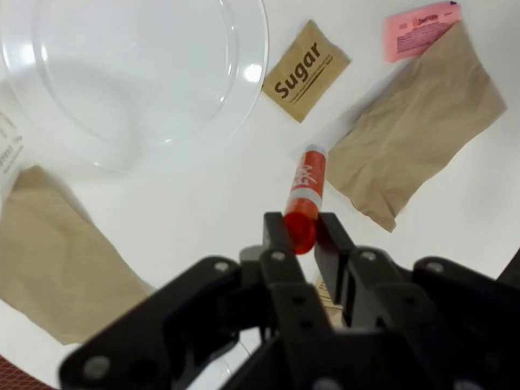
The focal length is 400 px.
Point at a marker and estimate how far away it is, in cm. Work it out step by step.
Pixel: (304, 205)
Edges: (289, 196), (321, 201)
Size in the image = √((321 − 289)² + (201 − 196)²) = 32 px
Real size ≈ 1.5 cm
Distance from the camera = focal length × real size / size in the image = 400 × 1.5 / 32 = 18.8 cm
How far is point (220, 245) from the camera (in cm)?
37.6
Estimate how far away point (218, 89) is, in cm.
30.9
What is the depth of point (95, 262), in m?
0.356
